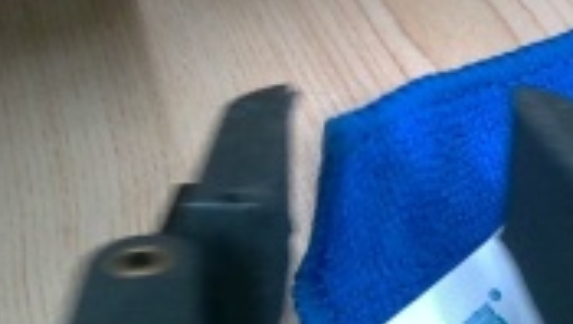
<question>I want to know how far the surface at (492,18) is from the camera. Use a full sentence.</question>
<answer>The surface at (492,18) sits 14.1cm from the camera.</answer>
<question>I want to know how far the surface at (299,299) is from the camera. Use a full sentence.</question>
<answer>The surface at (299,299) sits 12.2cm from the camera.</answer>
<question>I want to know how far the surface at (132,27) is from the camera. Use a full sentence.</question>
<answer>The surface at (132,27) sits 15.6cm from the camera.</answer>
<question>I want to know how far the surface at (368,76) is from the camera. Use a full sentence.</question>
<answer>The surface at (368,76) sits 14.0cm from the camera.</answer>
<question>I want to know how far the surface at (243,47) is from the camera. Use a full sentence.</question>
<answer>The surface at (243,47) sits 14.8cm from the camera.</answer>
